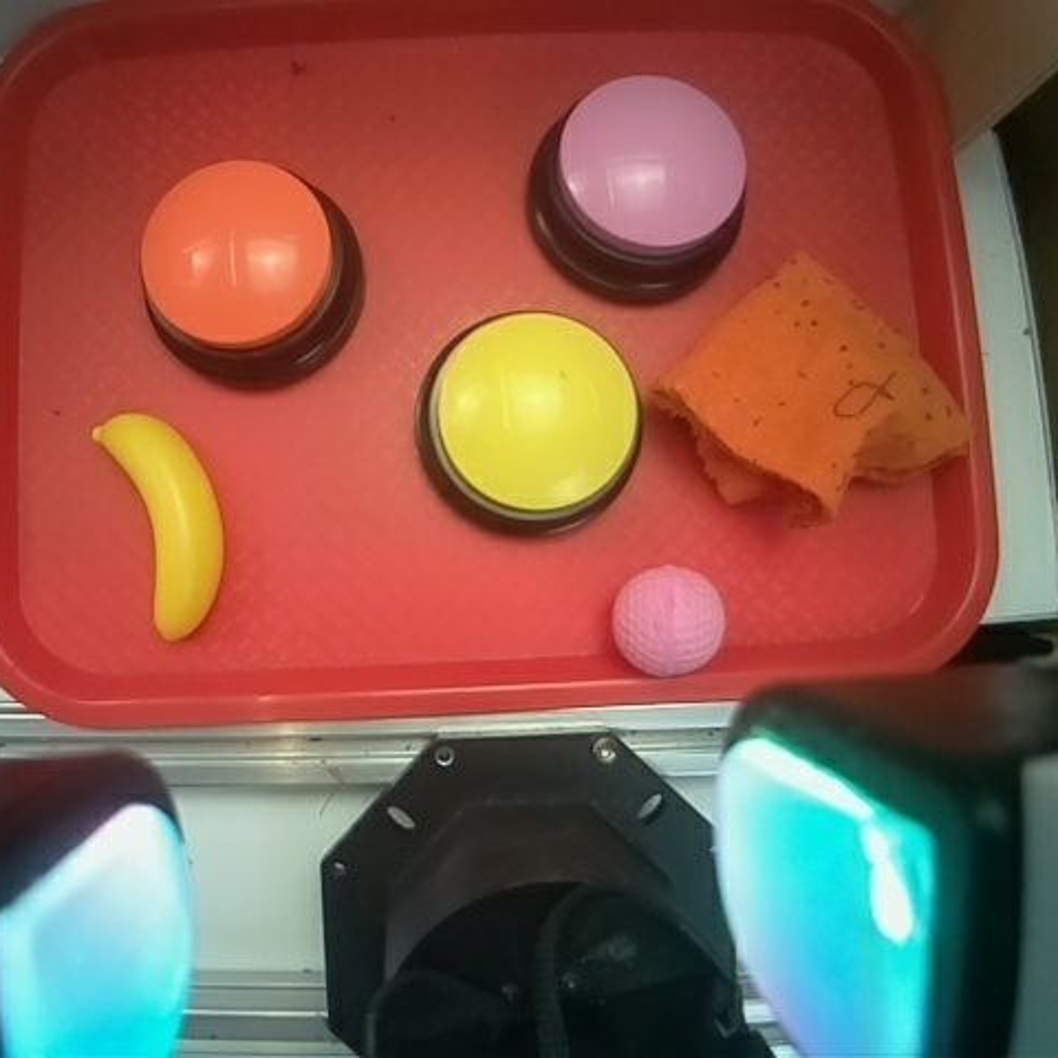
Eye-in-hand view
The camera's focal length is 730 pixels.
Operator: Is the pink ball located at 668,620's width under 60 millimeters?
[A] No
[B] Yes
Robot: B
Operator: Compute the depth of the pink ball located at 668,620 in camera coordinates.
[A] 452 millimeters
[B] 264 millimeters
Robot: B
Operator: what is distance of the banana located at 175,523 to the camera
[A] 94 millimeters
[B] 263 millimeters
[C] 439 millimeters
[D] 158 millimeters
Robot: B
